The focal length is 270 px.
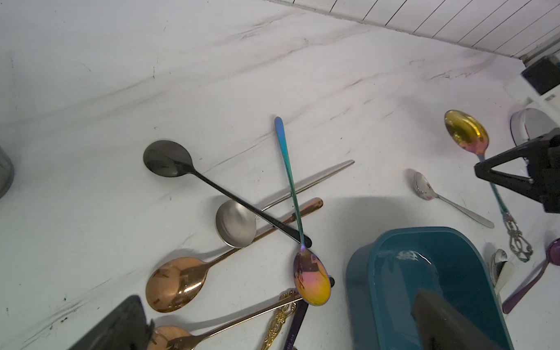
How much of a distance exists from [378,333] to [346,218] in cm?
12.9

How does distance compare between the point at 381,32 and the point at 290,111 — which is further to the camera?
the point at 381,32

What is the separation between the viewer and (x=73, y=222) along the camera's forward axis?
25.3 centimetres

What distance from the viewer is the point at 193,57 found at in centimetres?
35.0

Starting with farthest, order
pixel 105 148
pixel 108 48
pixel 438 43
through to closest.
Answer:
pixel 438 43 → pixel 108 48 → pixel 105 148

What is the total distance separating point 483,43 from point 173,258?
2.510 feet

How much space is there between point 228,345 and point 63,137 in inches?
9.82

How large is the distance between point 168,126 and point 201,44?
0.419 feet

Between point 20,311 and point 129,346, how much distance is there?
221 mm

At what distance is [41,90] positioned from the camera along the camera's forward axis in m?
0.272

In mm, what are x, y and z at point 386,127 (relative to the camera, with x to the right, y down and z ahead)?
(170, -73, 439)

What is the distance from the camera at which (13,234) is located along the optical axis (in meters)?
0.235

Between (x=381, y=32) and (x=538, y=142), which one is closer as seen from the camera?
(x=538, y=142)

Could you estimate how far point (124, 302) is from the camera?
3.33 inches

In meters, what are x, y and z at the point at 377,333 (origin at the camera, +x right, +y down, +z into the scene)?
(0.088, 0.133, 0.265)

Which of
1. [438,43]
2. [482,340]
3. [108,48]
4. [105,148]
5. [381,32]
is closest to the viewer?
[482,340]

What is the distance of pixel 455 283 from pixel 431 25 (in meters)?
0.468

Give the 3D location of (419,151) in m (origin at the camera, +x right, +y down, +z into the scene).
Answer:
(0.225, -0.037, 0.450)

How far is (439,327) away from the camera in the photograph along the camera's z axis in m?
0.085

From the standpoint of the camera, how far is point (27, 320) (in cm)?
22.5

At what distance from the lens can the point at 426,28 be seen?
557 mm

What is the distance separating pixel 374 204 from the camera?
0.386 m

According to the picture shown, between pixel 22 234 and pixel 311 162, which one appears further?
pixel 311 162
